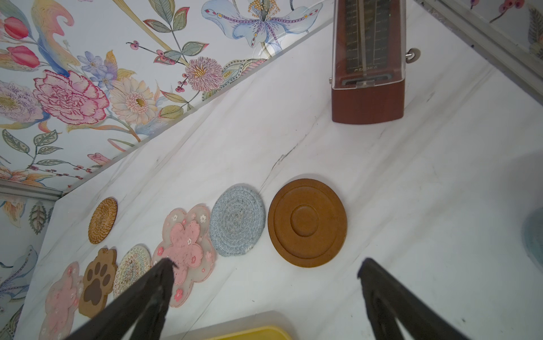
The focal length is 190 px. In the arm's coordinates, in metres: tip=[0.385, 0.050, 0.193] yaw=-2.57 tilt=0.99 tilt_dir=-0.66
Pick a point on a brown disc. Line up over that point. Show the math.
Brown disc: pixel (307, 222)
Going straight down, the gripper lands at: (323, 262)
Error right in the image ≈ -0.016 m
Error up in the image ≈ 0.046 m
Image right, in the arm's axes = (cos(yaw), sin(yaw)) = (cos(-2.57), sin(-2.57)) = (-0.841, -0.541)
Image up, in the arm's axes = (-sin(yaw), cos(yaw)) = (0.541, -0.841)
Move = error right · image right + error up · image up = -0.016 · (-0.841, -0.541) + 0.046 · (0.541, -0.841) = (0.038, -0.030) m
New position = tip + move = (0.385, 0.050) + (0.038, -0.030) = (0.423, 0.020) m
Distance to move = √(0.038² + (-0.030)²) = 0.048 m
Lined up already (within 0.02 m)? 0.048 ≥ 0.02, so no
